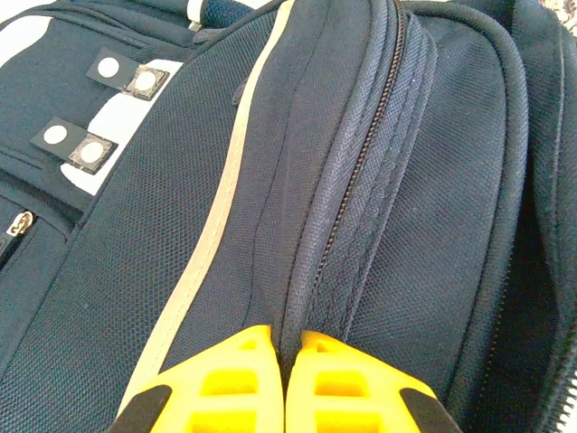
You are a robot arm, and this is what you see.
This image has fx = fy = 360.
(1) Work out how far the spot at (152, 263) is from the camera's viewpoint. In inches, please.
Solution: I'd say 5 inches.
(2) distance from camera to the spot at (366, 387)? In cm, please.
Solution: Approximately 7 centimeters.
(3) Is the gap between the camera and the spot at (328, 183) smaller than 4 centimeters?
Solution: No.
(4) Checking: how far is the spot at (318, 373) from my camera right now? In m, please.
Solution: 0.07 meters from the camera.
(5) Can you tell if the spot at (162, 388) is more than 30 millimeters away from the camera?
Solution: Yes.
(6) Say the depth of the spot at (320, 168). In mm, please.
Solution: Around 87 millimeters.
